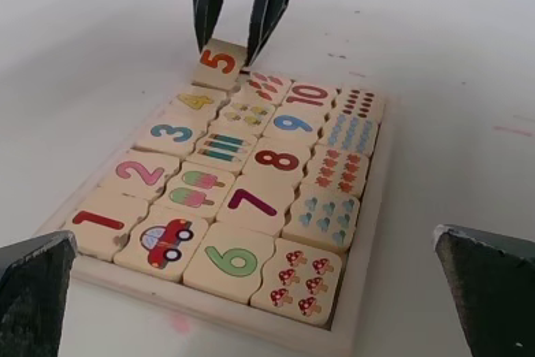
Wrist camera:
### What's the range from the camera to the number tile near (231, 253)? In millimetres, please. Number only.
209

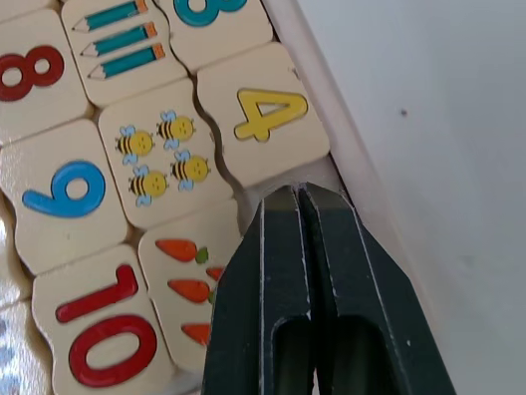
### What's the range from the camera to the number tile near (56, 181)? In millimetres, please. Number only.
100

